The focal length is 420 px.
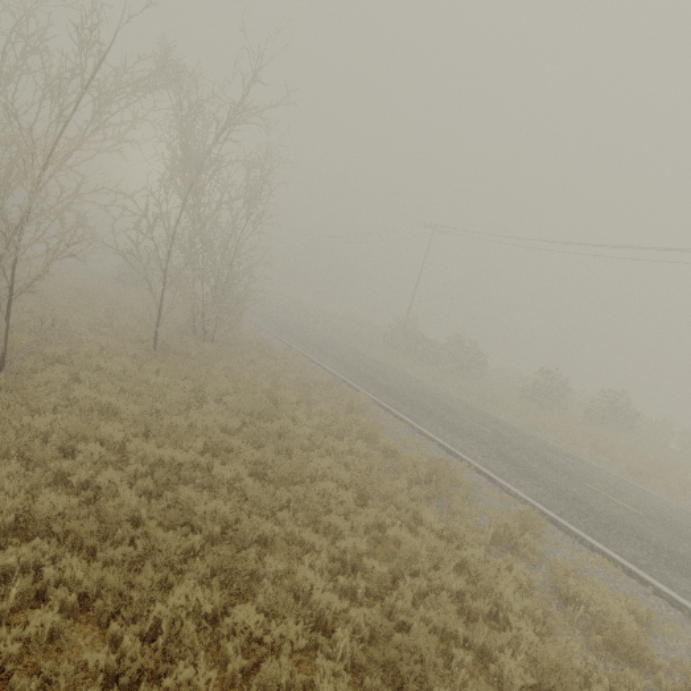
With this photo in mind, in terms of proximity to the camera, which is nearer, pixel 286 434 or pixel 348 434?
pixel 286 434

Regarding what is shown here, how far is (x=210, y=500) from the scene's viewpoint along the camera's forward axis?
7.30 meters

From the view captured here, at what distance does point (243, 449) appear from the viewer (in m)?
10.1

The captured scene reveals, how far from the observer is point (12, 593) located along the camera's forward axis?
16.2 ft

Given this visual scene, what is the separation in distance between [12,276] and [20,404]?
11.7 feet

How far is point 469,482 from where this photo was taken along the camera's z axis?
12581 millimetres

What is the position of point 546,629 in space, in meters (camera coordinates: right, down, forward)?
(3.32, 4.73, 7.35)

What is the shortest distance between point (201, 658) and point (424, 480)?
25.5 ft

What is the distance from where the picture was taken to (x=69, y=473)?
787 centimetres

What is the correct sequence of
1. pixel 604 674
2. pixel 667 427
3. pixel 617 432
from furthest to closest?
pixel 667 427 → pixel 617 432 → pixel 604 674

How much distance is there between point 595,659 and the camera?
23.0 feet

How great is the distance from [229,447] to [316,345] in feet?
62.8

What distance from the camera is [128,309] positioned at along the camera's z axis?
24495mm

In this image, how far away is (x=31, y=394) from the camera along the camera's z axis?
9.76 m

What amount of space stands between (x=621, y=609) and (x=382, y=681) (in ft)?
15.4

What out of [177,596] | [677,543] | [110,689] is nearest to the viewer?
[110,689]

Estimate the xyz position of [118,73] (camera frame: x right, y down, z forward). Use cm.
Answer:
(-901, -1076, 1600)

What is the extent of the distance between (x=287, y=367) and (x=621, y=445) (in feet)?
59.8

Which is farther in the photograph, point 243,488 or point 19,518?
point 243,488

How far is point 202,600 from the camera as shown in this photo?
540 cm

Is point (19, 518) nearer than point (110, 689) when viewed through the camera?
No

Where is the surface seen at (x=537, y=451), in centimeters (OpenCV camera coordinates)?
(748, 415, 1709)
